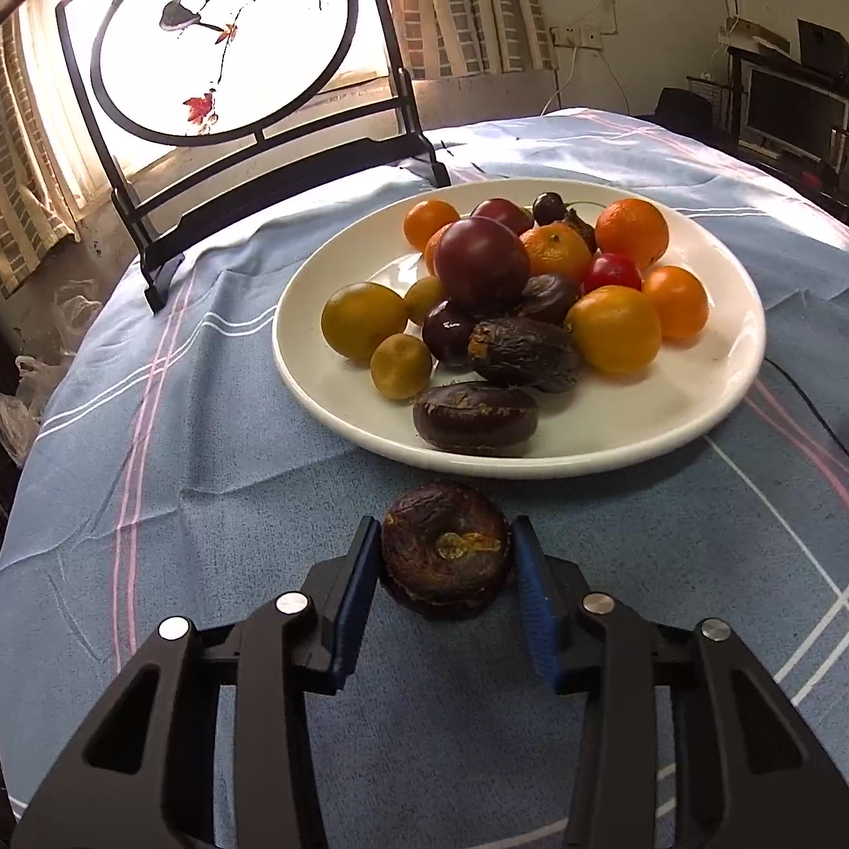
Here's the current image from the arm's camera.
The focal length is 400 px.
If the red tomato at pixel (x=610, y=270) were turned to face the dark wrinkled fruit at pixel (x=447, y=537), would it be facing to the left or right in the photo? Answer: left
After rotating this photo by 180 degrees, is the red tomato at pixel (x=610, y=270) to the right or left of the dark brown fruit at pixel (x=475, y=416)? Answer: left
